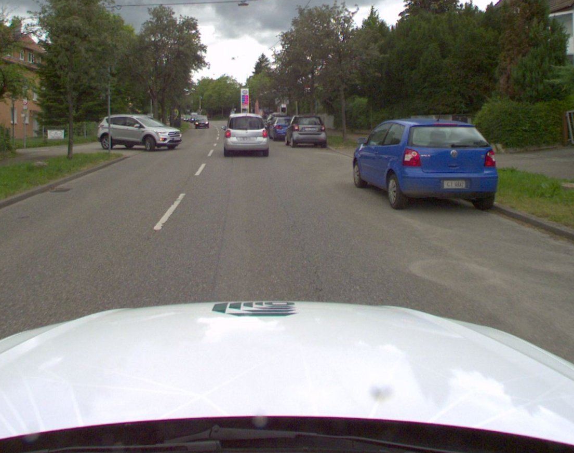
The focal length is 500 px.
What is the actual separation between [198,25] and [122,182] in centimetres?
3180

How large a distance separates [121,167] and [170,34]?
25.7 m

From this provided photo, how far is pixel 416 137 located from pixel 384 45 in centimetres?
2134

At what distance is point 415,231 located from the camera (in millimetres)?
6821

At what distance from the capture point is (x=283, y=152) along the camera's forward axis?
19.8m

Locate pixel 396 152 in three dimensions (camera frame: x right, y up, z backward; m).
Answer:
(1.76, 1.21, -8.39)

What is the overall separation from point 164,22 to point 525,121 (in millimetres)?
28479

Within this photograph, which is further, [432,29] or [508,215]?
[432,29]

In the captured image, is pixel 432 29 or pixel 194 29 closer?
pixel 432 29

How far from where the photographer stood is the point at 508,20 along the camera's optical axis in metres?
17.4

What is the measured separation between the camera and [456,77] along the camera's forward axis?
22054mm

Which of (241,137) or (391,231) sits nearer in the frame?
(391,231)

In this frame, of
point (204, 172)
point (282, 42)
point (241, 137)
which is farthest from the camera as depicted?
point (282, 42)

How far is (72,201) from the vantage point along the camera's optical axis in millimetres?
9244

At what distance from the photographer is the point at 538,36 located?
1682 centimetres

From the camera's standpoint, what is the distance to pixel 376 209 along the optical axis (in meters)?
8.20

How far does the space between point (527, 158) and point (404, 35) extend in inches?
490

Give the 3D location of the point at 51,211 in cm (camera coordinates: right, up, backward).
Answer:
(-392, 23, -823)

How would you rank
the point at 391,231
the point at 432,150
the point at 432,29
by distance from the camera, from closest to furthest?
the point at 391,231, the point at 432,150, the point at 432,29

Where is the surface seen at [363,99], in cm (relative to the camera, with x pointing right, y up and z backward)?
(494, 821, -3255)

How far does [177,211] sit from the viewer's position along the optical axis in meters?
7.86

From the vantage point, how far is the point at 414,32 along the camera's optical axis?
76.7 feet

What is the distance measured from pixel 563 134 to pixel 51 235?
53.7ft
